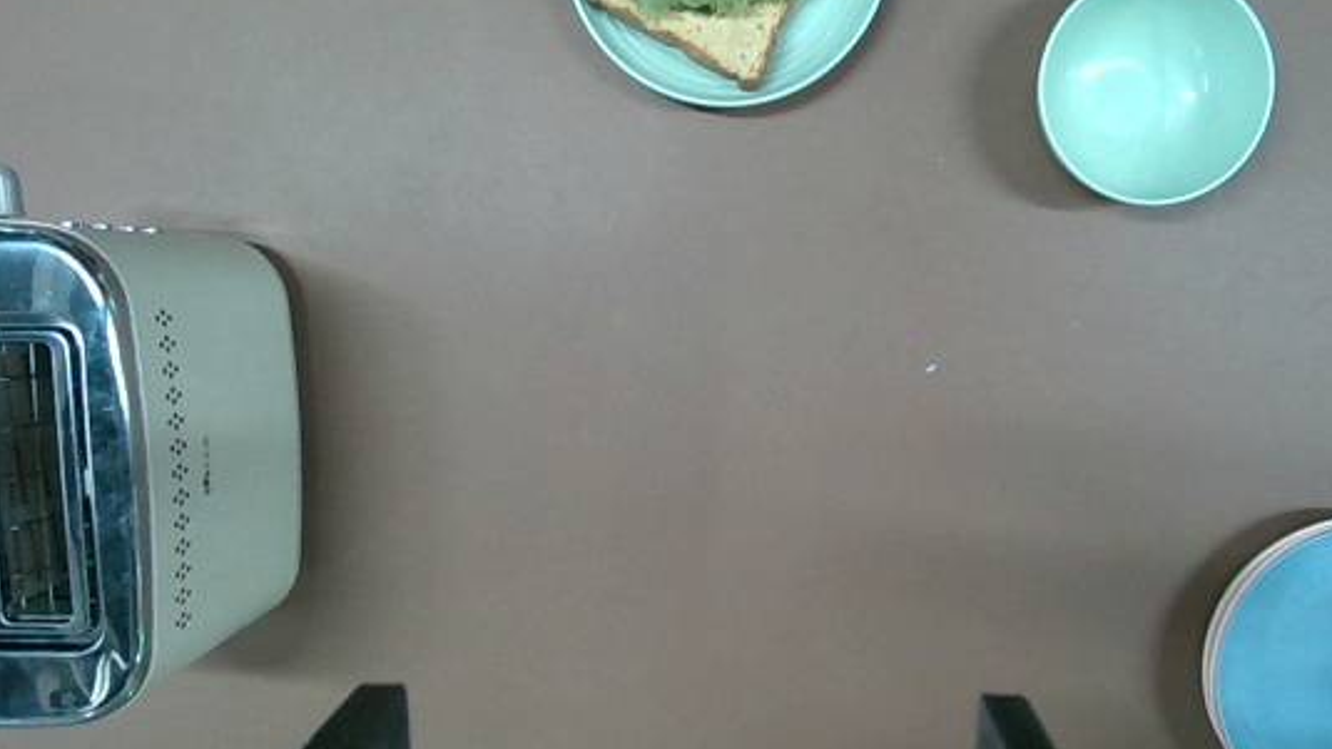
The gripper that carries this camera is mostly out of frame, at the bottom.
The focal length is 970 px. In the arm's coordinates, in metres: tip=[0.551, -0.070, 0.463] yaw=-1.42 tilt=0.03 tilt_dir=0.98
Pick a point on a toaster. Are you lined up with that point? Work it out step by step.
Toaster: at (125, 372)
Going straight down, the gripper lands at: (757, 429)
Error right in the picture ≈ -0.298 m
Error up in the picture ≈ 0.053 m
Picture right, in the arm's axes = (cos(yaw), sin(yaw)) = (cos(-1.42), sin(-1.42)) = (0.150, -0.989)
Picture up, in the arm's axes = (-sin(yaw), cos(yaw)) = (0.989, 0.150)
Move = error right * picture right + error up * picture up = -0.298 * (0.150, -0.989) + 0.053 * (0.989, 0.150) = (0.008, 0.303) m
Target = tip + move = (0.551, -0.070) + (0.008, 0.303) = (0.559, 0.233) m
Length of the move = sqrt(0.008^2 + 0.303^2) = 0.303 m
Lined up (within 0.02 m)? 0.303 >= 0.02, so no
